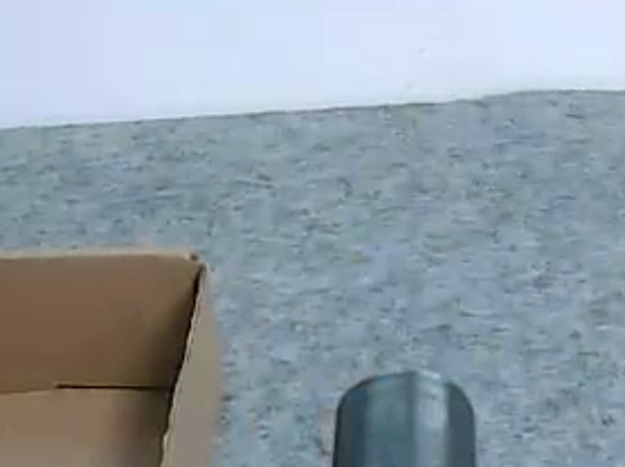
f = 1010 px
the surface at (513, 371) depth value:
32.1 centimetres.
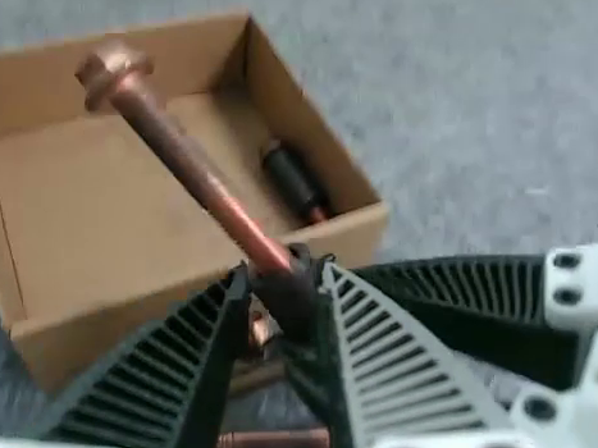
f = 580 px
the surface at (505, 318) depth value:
13.9 centimetres.
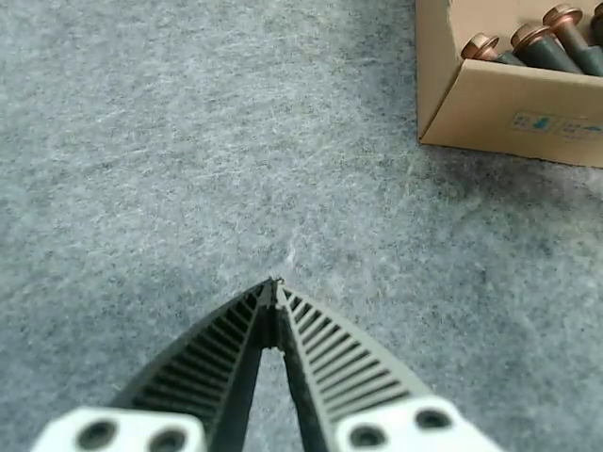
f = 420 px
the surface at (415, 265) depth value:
18.0 centimetres.
